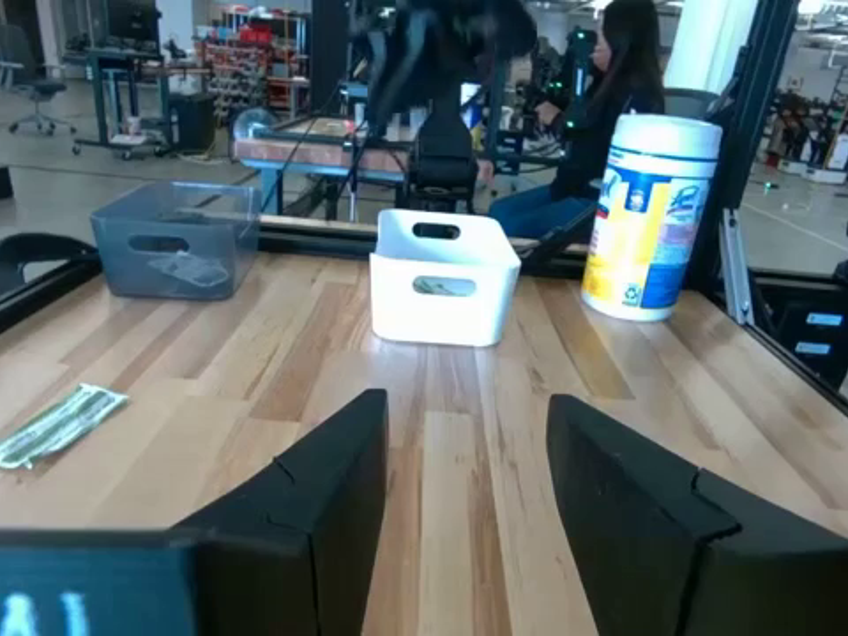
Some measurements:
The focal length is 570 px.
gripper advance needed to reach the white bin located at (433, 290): 406 mm
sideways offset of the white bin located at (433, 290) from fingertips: 7 mm left
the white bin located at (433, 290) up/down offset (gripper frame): 95 mm down
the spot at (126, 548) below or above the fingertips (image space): below
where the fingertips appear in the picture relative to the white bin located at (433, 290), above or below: below
